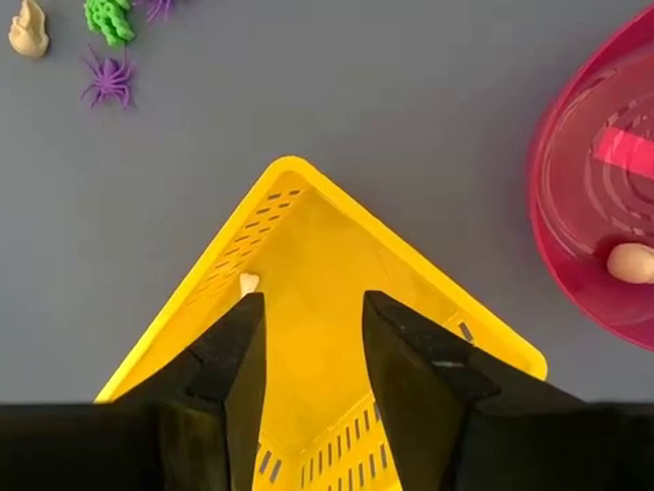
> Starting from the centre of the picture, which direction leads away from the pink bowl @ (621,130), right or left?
left
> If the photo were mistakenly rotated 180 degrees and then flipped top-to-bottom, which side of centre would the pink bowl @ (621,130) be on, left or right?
left
